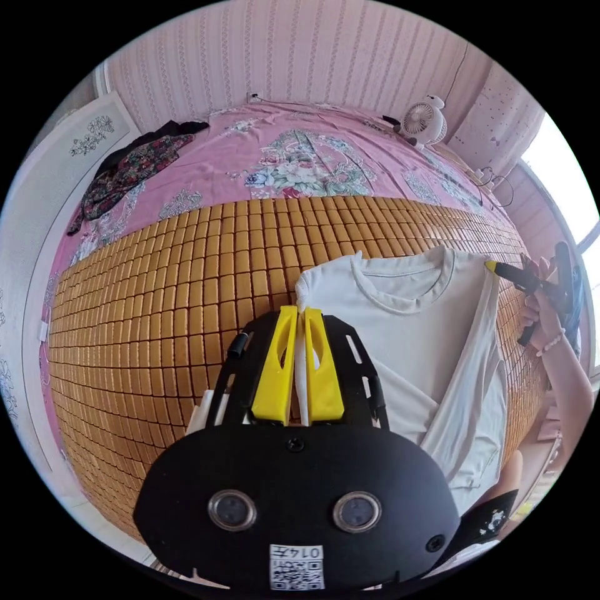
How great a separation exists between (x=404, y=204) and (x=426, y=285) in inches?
7.95

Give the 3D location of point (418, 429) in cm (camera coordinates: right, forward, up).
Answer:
(16.7, 18.0, -17.5)

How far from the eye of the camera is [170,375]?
175mm

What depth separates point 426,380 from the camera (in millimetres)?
202

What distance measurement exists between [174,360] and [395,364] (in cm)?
28.6

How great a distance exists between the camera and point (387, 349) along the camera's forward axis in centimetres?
21.2

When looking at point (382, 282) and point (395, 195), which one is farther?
point (395, 195)

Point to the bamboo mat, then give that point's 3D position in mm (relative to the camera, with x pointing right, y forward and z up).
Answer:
(155, 300), at (-209, 201, 9)

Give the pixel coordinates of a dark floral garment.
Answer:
(131,165)

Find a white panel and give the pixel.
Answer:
(37,200)

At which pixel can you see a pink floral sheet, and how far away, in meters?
(300, 150), 0.353 meters

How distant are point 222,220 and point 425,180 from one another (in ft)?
1.879

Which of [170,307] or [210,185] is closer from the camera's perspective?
[170,307]

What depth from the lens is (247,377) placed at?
7.2 centimetres

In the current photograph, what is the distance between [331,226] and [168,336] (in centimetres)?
28.9

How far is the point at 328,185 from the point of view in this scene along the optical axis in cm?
30.4

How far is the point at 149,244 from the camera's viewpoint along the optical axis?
23.0 centimetres

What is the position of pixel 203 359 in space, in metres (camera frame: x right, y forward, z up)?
(-0.116, 0.185, -0.063)

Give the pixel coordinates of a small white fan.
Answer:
(424, 121)

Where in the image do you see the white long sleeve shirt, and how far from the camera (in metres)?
(399,337), 0.218 metres

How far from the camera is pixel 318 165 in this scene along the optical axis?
330mm

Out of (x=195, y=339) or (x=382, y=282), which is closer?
(x=195, y=339)

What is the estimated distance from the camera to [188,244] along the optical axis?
233 mm
